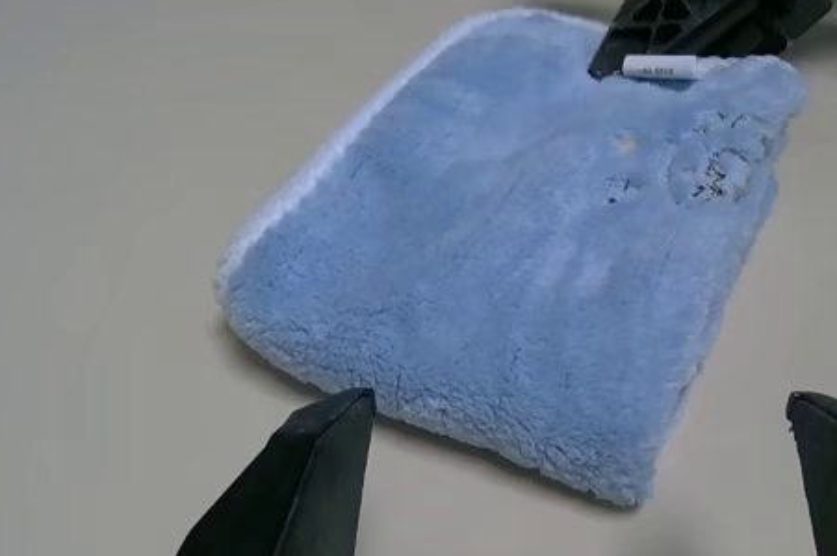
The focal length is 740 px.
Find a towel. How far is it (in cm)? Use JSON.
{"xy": [513, 264], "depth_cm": 20.9}
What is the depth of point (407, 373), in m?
0.188
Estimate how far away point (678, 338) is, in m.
0.192
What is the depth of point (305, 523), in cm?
9.2
